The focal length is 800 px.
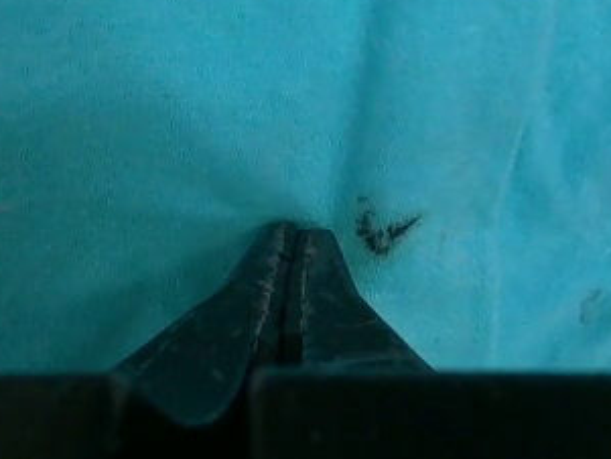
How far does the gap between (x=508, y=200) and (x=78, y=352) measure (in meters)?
0.085

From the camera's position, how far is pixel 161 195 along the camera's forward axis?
0.137 m

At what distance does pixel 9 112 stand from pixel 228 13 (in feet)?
0.123

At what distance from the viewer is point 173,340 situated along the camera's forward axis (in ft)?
0.307

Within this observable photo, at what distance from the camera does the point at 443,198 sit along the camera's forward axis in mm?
150

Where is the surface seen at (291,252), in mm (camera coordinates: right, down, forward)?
(-2, 4, 129)

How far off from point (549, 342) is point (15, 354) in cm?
10.8

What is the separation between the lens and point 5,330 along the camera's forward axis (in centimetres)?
14.1

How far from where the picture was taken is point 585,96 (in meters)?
0.149

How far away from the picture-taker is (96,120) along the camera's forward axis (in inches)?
5.04

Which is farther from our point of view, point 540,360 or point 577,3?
point 540,360

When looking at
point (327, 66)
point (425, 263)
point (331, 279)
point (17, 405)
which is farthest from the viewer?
point (425, 263)

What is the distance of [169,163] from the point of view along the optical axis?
0.135 metres

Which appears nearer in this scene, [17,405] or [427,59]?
[17,405]

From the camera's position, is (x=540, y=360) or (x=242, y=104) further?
(x=540, y=360)

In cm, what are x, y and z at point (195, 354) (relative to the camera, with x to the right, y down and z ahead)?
(-1.2, 1.3, 8.8)

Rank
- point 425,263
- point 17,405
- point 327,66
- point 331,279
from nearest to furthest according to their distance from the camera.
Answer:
point 17,405, point 331,279, point 327,66, point 425,263

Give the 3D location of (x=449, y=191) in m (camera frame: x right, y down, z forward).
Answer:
(0.027, -0.007, 0.149)

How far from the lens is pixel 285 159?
0.140 meters

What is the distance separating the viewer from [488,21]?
0.135 m

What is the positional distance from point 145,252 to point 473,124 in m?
0.063

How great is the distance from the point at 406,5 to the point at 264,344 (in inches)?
2.68
